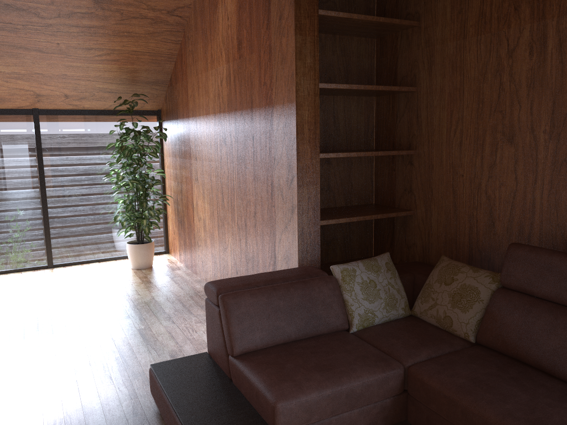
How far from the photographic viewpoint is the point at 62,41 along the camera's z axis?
156 inches

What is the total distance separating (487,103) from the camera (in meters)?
2.54

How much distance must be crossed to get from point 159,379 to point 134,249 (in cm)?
272

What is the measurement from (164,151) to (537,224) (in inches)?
153

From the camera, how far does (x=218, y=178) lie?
3773 mm

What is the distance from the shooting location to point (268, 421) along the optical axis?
1.85 meters

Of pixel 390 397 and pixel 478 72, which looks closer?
pixel 390 397

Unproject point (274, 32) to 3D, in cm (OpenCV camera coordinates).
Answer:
(-10, -102, 275)

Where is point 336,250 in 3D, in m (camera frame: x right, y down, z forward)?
(0.31, 0.24, 3.36)

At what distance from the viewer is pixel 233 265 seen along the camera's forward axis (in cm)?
366

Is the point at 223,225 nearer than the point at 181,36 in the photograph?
Yes

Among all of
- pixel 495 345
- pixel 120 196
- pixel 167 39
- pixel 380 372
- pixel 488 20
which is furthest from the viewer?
pixel 120 196

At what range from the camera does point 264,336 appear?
7.25ft

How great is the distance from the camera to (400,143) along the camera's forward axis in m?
3.15

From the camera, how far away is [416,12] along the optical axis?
2925 millimetres

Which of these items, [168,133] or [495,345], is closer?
[495,345]

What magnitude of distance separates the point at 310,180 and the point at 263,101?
0.62m

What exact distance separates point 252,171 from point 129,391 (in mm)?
1484

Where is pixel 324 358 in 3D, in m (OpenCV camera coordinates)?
(0.14, 0.61, 2.09)

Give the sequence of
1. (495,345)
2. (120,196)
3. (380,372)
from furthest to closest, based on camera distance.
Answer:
(120,196) > (495,345) > (380,372)

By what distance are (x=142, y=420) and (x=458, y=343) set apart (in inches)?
58.2

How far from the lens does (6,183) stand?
4.64 m

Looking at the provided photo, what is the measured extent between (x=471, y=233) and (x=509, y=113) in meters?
0.67
